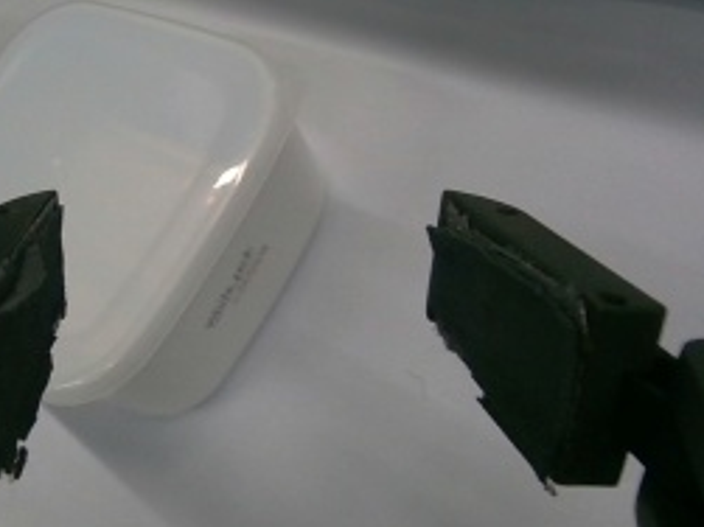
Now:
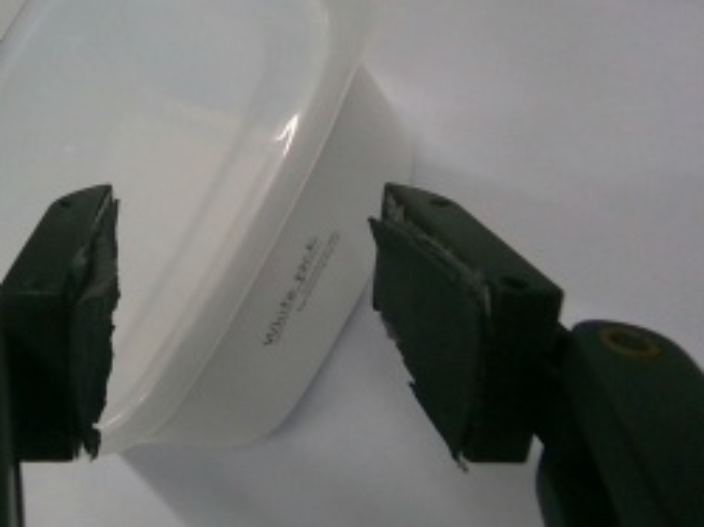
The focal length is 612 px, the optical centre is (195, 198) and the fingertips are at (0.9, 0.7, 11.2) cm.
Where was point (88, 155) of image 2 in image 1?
[69, 169]
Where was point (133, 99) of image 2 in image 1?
[111, 128]
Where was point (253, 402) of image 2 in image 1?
[197, 371]
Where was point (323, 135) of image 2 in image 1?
[265, 171]
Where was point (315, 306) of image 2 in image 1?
[247, 299]
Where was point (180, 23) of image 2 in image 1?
[156, 72]
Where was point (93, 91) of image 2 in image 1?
[76, 117]
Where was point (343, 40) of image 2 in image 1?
[284, 103]
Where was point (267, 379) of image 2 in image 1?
[206, 354]
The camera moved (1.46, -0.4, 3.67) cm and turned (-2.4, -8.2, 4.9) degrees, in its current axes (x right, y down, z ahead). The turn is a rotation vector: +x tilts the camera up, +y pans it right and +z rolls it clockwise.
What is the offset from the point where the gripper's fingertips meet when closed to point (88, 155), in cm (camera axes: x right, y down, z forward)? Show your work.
Same point in image 1: (69, 169)
Lens distortion: small
Corrected for the turn = (69, 169) rotated by (2.4, 8.2, -4.9) degrees = (155, 151)
Parallax in x = 155 - 88 = 67 px
Pixels from centre = 155 - 195 = -40 px
Depth = (focal length · move right - pixels from centre · move ahead) / parallax = (612 · 1.46 - (-40) · 3.67) / 67 = (893.52 - (-146.8)) / 67 = 1040.32 / 67 = 15.5 cm
Right of the camera = (x - centre x) · depth / focal length = (88 - 195) · 15.5 / 612 = -2.7 cm
Down from the camera = (y - centre y) · depth / focal length = (155 - 198) · 15.5 / 612 = -1.1 cm
Offset = (right, down, depth) - fingertips = (-2.7, -1.1, 15.5) - (0.9, 0.7, 11.2) = (-3.6, -1.8, 4.3) cm
Between the fingers? no
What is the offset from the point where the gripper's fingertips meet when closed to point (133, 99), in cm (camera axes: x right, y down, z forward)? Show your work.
Same point in image 1: (111, 128)
Lens distortion: small
Corrected for the turn = (111, 128) rotated by (2.4, 8.2, -4.9) degrees = (192, 106)
Parallax in x = 192 - 133 = 59 px
Pixels from centre = 192 - 195 = -3 px
Depth = (focal length · move right - pixels from centre · move ahead) / parallax = (612 · 1.46 - (-3) · 3.67) / 59 = (893.52 - (-11.01)) / 59 = 904.53 / 59 = 15.3 cm
Right of the camera = (x - centre x) · depth / focal length = (133 - 195) · 15.3 / 612 = -1.6 cm
Down from the camera = (y - centre y) · depth / focal length = (99 - 198) · 15.3 / 612 = -2.5 cm
Offset = (right, down, depth) - fingertips = (-1.6, -2.5, 15.3) - (0.9, 0.7, 11.2) = (-2.5, -3.2, 4.1) cm
Between the fingers? no
